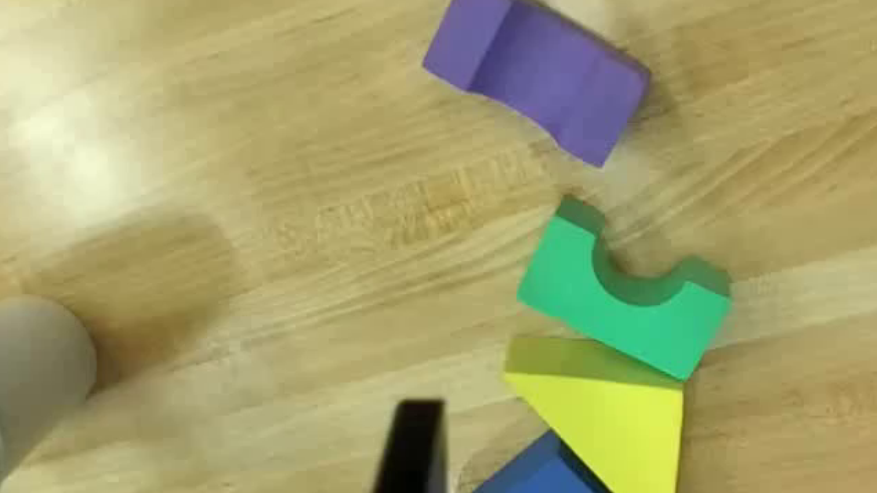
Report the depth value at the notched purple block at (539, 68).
37.2 cm.

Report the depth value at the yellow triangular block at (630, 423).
39.9 cm.

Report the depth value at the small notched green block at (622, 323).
38.6 cm.

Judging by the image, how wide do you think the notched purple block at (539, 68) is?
3.8 cm.

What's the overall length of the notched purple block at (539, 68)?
7.6 cm.

